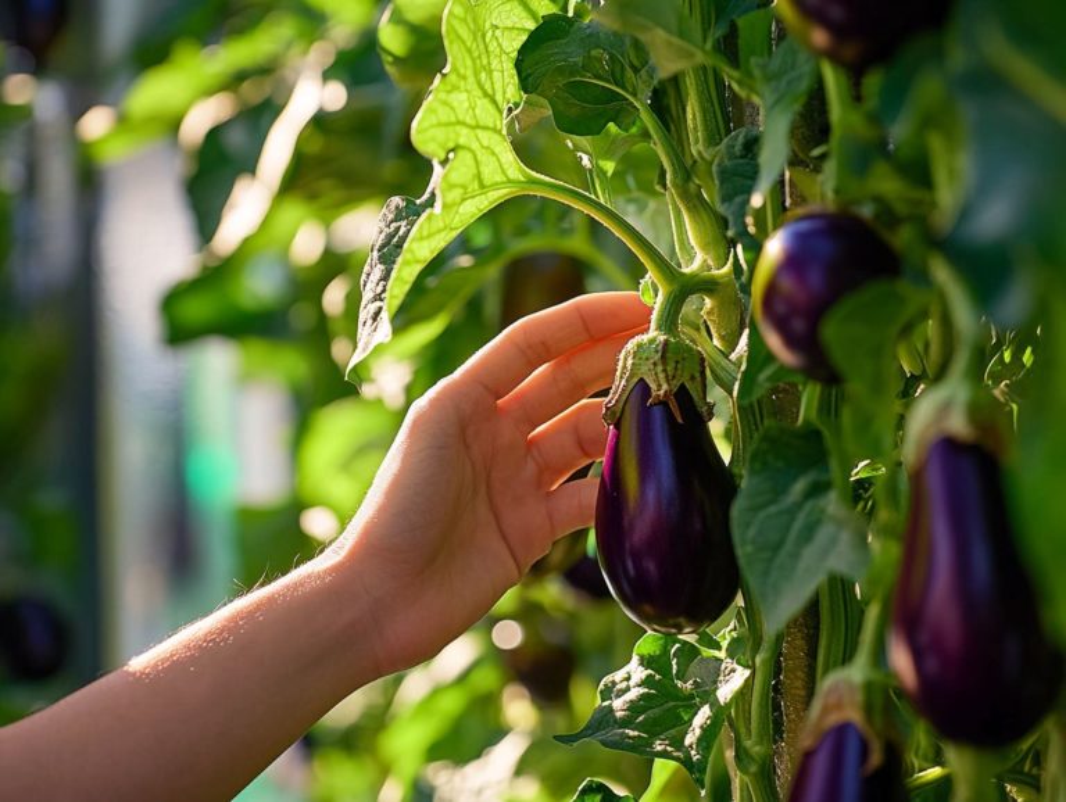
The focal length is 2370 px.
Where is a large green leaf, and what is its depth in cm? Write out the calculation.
Location: (791, 522)
Opposite edges: (789, 428), (794, 613)
Span in pixels = sqrt((794 - 789)**2 + (613 - 428)**2) = 185 px
Real span ~ 7.3 cm
Depth = focal length * real span / span in pixels = 2370 * 7.3 / 185 = 93.5 cm
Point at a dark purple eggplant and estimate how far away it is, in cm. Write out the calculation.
Location: (969, 607)
Opposite edges: (944, 437), (988, 745)
Span in pixels = sqrt((988 - 944)**2 + (745 - 437)**2) = 311 px
Real span ~ 11.1 cm
Depth = focal length * real span / span in pixels = 2370 * 11.1 / 311 = 84.6 cm
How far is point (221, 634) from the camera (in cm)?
137.5
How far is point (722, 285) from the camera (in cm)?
112.0
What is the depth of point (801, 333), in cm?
89.7
